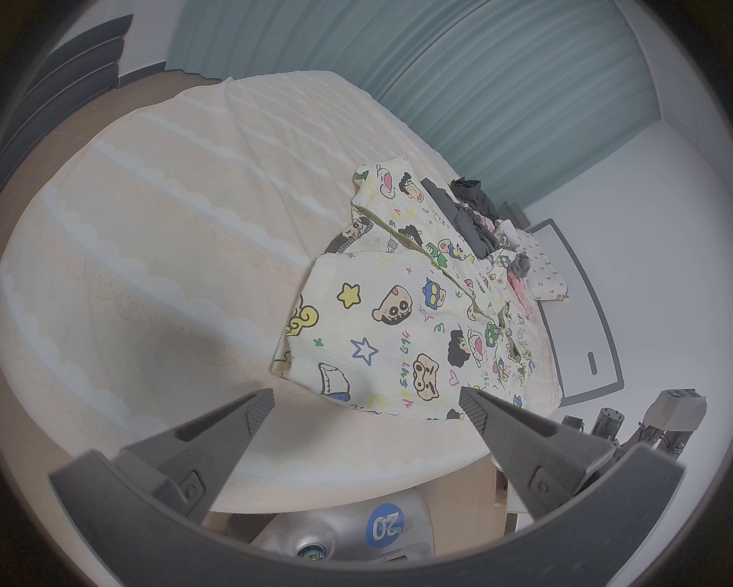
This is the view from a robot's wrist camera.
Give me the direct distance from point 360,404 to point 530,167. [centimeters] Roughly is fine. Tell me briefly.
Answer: The vector from point 360,404 to point 530,167 has a length of 217 centimeters.
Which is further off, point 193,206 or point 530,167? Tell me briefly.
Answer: Comparing how far point 193,206 and point 530,167 are from the camera, the farther is point 530,167.
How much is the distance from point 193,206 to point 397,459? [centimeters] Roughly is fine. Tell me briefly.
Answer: The estimated distance from point 397,459 to point 193,206 is 27 centimeters.
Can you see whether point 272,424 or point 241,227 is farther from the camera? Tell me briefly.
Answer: Ranking point 272,424 and point 241,227 by depth, the farther comes out as point 241,227.
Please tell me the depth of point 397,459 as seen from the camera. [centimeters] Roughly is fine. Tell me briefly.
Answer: Measured from the camera, point 397,459 is 14 centimeters away.
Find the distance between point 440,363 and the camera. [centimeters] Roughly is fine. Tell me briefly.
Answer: Point 440,363 appears at a camera distance of 21 centimeters.
